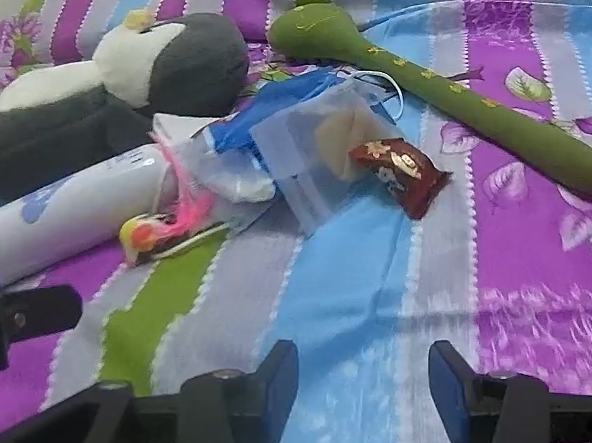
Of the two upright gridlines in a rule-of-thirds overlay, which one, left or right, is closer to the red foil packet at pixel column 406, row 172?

Right

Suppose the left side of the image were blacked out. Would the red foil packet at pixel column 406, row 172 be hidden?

No

